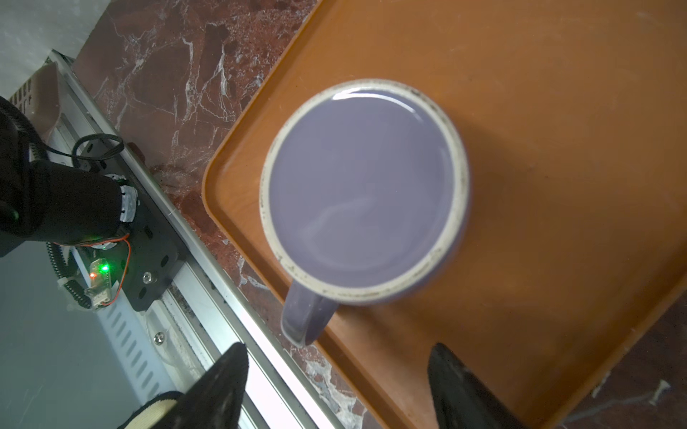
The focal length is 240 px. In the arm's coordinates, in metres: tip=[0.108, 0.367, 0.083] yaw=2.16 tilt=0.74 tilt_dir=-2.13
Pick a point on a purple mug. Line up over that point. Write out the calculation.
Purple mug: at (366, 190)
Spot straight below the gripper: (368, 318)
Gap right in the image ≈ 0.018 m
Gap up in the image ≈ 0.056 m
Image right, in the arm's axes = (cos(yaw), sin(yaw)) = (cos(2.16), sin(2.16)) = (-0.556, 0.831)
Image up, in the arm's axes = (-sin(yaw), cos(yaw)) = (-0.831, -0.556)
Move = gap right × image right + gap up × image up = 0.018 × (-0.556, 0.831) + 0.056 × (-0.831, -0.556) = (-0.057, -0.016) m
New position = tip + move = (0.108, 0.367) + (-0.057, -0.016) = (0.051, 0.351) m
Distance to move = √((-0.057)² + (-0.016)²) = 0.059 m
Lined up already (within 0.02 m)? 0.059 ≥ 0.02, so no
